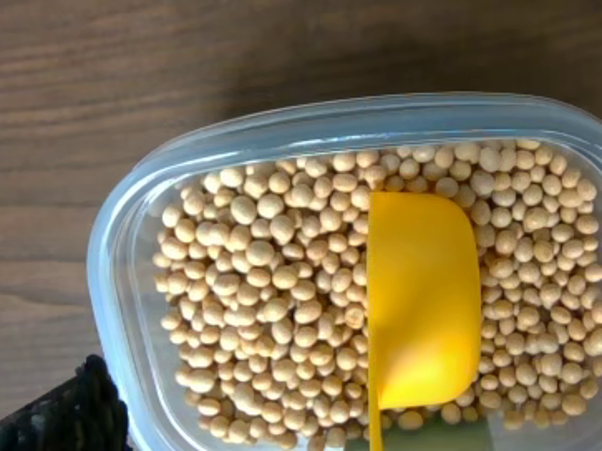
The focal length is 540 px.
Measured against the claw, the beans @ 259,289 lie left.
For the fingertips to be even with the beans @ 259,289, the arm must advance 6.5 cm.
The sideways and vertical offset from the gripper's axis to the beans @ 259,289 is 3.4 cm to the left and 2.0 cm down.
